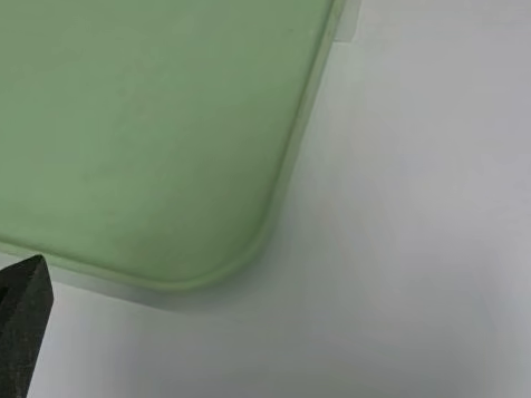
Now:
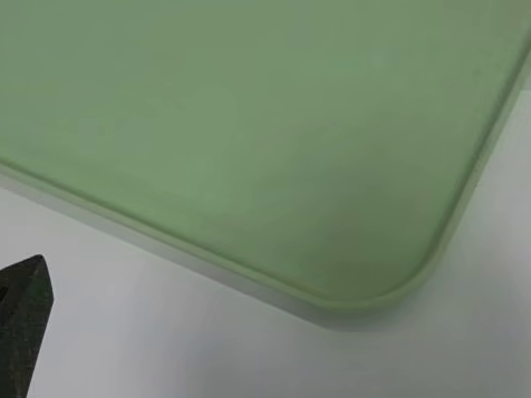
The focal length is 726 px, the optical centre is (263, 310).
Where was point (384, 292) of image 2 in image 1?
[221, 267]
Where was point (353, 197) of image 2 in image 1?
[178, 174]
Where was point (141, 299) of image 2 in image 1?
out of view
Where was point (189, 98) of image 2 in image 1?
out of view
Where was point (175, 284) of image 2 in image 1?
hidden
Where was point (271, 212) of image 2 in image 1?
[97, 201]
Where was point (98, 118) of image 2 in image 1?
out of view
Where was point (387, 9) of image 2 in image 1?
out of view
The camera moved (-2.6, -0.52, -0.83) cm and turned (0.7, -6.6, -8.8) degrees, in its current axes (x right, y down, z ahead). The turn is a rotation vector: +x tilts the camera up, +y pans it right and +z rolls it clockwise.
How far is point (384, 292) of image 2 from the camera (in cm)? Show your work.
Same point in image 1: (221, 267)
Lens distortion: small
Corrected for the turn = (221, 267) rotated by (-0.7, 6.6, 8.8) degrees = (311, 276)
Shift in x = 311 − 384 = -73 px
Pixels from centre = 311 − 263 = 48 px
Depth = (focal length × move right − pixels from centre × move ahead) / shift = (726 × (-2.6) − 48 × (-0.83)) / (-73) = (-1887.6 − (-39.84)) / (-73) = -1847.76 / (-73) = 25.3 cm
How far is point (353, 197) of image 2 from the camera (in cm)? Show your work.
Same point in image 1: (178, 174)
Lens distortion: small
Corrected for the turn = (178, 174) rotated by (-0.7, 6.6, 8.8) degrees = (283, 179)
Shift in x = 283 − 353 = -70 px
Pixels from centre = 283 − 263 = 20 px
Depth = (focal length × move right − pixels from centre × move ahead) / shift = (726 × (-2.6) − 20 × (-0.83)) / (-70) = (-1887.6 − (-16.6)) / (-70) = -1871 / (-70) = 26.7 cm
